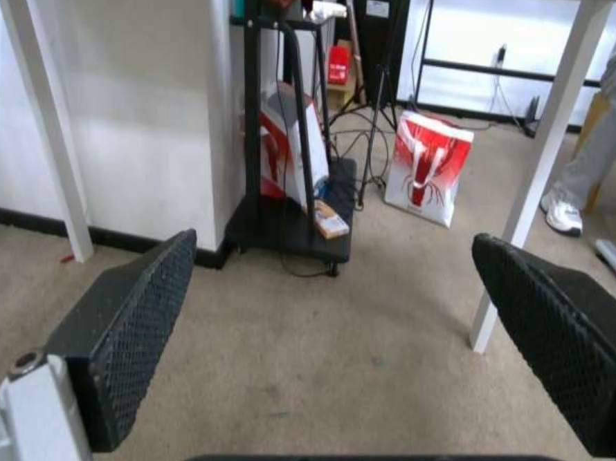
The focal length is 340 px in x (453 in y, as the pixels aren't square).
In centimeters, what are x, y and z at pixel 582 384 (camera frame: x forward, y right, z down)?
(7.7, 6.3, 2.6)

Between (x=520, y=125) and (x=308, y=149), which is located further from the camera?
(x=520, y=125)

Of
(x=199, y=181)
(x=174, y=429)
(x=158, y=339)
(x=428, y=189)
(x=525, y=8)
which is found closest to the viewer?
(x=158, y=339)

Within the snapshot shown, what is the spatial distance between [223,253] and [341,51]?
1.69 m

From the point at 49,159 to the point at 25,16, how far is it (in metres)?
0.27

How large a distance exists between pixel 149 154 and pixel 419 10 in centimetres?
230.5

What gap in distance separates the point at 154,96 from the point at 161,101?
23 mm

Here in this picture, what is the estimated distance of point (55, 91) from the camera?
3.038 ft

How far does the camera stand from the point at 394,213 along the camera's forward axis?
4.779ft

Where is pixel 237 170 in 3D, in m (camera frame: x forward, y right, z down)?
(1.186, -0.250, -0.159)

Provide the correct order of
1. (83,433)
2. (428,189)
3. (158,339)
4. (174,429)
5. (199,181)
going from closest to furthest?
(83,433) → (158,339) → (174,429) → (199,181) → (428,189)

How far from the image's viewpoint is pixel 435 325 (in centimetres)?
99.5

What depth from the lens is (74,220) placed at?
1010 millimetres

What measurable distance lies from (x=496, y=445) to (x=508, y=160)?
1744 mm

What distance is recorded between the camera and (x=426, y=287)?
1.12m

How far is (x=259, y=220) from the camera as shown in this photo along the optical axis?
1.15 metres

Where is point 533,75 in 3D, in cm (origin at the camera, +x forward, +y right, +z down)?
(238.2, 160.3, -82.7)

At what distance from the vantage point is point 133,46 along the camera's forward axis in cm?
86.2

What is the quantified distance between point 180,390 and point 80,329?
0.79m

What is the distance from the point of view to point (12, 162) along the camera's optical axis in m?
1.06

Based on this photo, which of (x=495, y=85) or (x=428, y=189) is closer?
(x=428, y=189)

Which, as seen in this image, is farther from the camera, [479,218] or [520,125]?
[520,125]

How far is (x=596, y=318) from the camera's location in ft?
0.25
